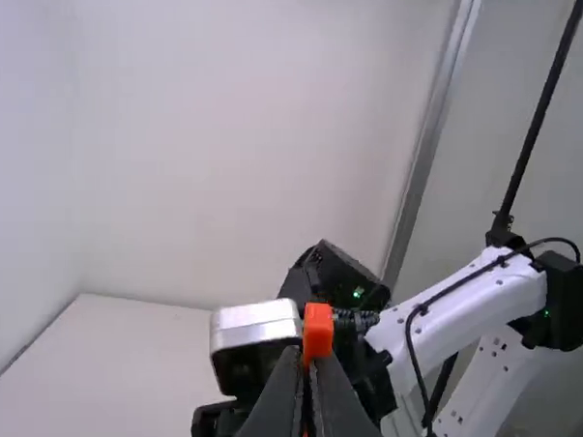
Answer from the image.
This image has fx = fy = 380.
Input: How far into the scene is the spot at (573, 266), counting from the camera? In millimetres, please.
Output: About 342 mm.
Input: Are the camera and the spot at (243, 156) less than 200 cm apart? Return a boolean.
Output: True
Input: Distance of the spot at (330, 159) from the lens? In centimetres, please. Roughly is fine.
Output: About 90 cm.
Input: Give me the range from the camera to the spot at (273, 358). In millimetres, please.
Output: About 174 mm.
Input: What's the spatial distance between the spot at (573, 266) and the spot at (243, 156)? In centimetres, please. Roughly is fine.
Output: About 70 cm.
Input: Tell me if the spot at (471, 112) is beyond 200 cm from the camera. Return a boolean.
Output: False
